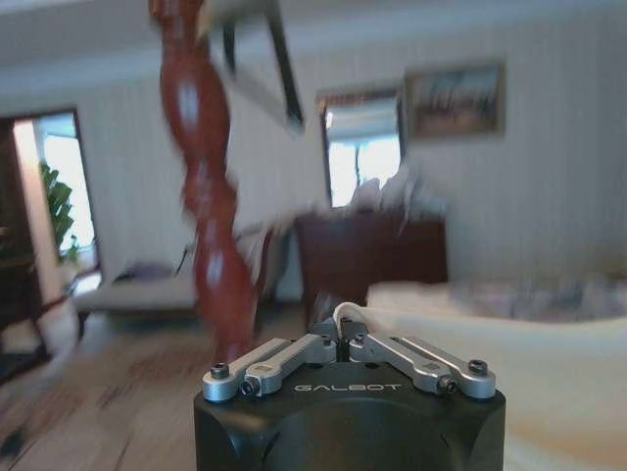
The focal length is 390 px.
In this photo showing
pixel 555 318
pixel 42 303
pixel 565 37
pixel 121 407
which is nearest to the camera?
pixel 555 318

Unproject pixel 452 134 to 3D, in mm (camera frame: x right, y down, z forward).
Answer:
(1167, -895, 3269)

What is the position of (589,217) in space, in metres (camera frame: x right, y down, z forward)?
(2.298, -0.193, 3.203)

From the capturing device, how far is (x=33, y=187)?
4.169 meters

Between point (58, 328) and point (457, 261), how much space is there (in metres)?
3.723

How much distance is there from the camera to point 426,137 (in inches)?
130.01

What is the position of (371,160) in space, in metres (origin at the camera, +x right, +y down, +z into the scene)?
(0.496, -0.694, 3.359)

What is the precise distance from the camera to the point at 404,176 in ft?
9.775

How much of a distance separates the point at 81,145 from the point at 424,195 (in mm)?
3255

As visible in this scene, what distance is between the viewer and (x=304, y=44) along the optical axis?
3.342 m

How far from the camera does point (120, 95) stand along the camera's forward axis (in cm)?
361.6

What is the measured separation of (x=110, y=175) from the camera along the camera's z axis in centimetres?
373.2

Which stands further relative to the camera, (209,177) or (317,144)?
(317,144)

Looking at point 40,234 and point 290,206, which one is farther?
point 40,234

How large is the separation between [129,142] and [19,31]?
3.610 ft

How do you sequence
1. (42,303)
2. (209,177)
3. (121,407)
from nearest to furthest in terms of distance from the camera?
(209,177), (121,407), (42,303)

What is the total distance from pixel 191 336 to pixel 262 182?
147.0 cm

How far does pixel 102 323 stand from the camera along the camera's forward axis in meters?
3.610

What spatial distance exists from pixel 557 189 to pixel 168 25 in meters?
3.547

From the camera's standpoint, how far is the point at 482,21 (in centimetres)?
311.9

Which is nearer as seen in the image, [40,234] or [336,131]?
[336,131]

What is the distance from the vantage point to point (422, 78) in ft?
10.626

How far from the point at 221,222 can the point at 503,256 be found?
3358 millimetres
